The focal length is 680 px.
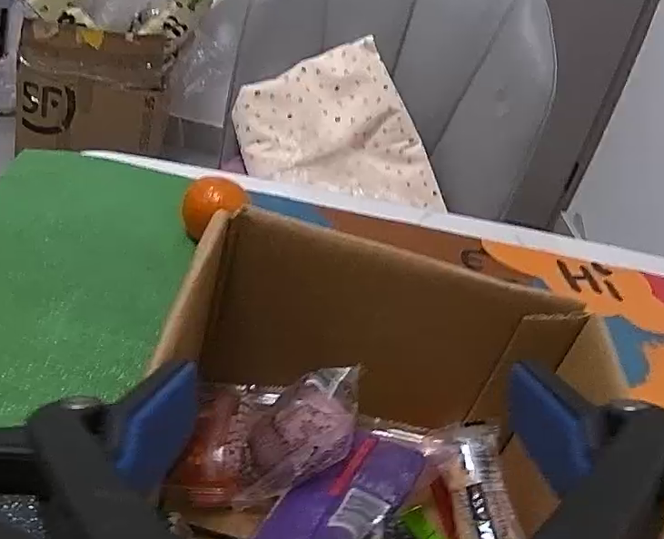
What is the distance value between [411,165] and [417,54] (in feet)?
0.58

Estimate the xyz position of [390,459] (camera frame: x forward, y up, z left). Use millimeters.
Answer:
(246, -71, -21)

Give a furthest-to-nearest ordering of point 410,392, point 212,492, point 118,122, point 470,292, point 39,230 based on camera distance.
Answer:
point 118,122, point 39,230, point 410,392, point 470,292, point 212,492

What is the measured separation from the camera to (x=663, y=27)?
1700mm

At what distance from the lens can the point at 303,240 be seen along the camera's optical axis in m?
0.25

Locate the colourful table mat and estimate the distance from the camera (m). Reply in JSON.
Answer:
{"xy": [54, 259], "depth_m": 0.353}

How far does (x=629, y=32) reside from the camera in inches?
71.14

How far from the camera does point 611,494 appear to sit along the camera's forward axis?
75mm

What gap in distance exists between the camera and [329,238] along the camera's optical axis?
0.829 feet

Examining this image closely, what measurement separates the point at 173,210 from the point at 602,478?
0.38 meters

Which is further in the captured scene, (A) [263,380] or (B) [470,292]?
(A) [263,380]

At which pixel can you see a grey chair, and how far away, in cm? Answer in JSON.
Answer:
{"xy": [409, 41], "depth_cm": 98.7}

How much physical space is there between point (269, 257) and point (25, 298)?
149 millimetres

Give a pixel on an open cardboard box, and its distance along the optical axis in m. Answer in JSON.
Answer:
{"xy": [363, 304], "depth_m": 0.265}

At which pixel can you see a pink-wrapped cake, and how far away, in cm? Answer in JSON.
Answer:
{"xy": [300, 426], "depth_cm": 23.7}

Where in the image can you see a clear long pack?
(481, 499)

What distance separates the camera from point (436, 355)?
0.27m

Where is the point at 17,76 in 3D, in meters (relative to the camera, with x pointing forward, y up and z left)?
(1.500, 0.461, 0.782)

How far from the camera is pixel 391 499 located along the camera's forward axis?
9.02 inches

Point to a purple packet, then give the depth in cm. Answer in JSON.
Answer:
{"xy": [354, 499], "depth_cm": 22.6}

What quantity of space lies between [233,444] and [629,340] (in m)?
0.31

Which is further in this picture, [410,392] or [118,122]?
[118,122]

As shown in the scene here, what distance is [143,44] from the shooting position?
1485 mm
